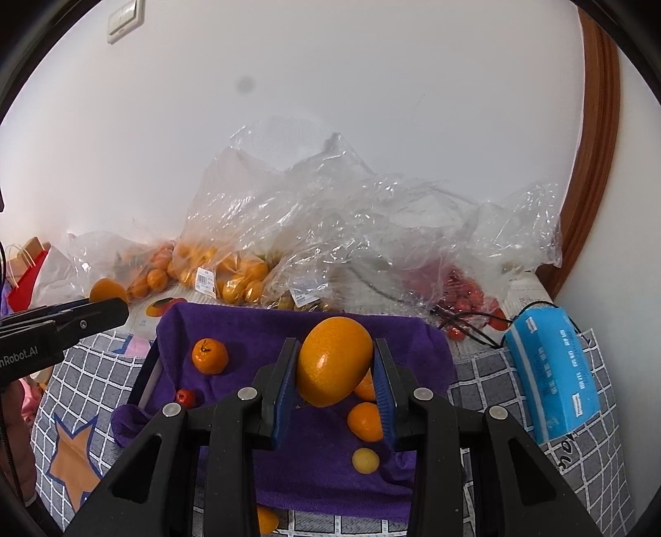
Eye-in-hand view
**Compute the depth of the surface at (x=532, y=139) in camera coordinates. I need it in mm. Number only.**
268

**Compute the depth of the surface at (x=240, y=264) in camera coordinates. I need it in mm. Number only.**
354

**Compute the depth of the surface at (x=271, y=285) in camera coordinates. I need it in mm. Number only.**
307

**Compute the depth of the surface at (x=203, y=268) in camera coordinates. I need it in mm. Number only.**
351

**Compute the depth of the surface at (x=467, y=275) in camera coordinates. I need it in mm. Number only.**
335

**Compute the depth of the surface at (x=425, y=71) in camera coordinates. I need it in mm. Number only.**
233

